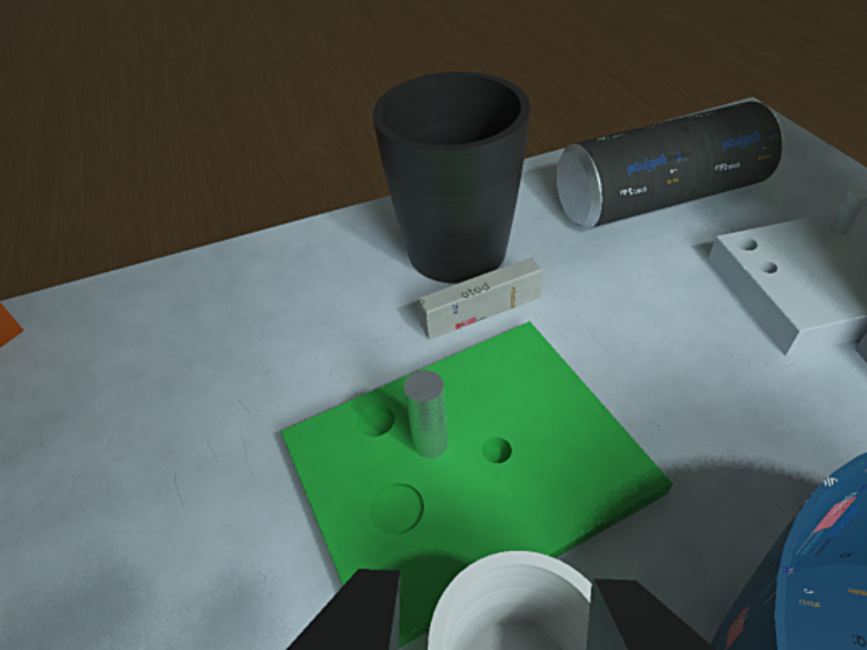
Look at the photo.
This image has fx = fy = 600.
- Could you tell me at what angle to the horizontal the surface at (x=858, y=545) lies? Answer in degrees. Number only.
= 86
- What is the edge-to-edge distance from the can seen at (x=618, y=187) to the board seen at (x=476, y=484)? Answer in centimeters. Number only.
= 8.6
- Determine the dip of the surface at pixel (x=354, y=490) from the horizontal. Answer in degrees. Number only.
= 0
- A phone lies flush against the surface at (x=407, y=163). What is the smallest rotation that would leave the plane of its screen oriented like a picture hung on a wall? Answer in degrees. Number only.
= 3
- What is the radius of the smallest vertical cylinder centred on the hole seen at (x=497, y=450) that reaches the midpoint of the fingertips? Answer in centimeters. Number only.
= 11.2
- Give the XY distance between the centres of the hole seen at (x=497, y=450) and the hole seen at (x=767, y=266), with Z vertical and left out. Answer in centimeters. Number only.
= 18.4
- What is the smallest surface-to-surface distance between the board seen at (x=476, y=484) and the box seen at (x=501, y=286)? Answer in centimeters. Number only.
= 1.9
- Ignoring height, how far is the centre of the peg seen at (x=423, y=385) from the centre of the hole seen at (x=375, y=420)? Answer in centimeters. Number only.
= 3.0
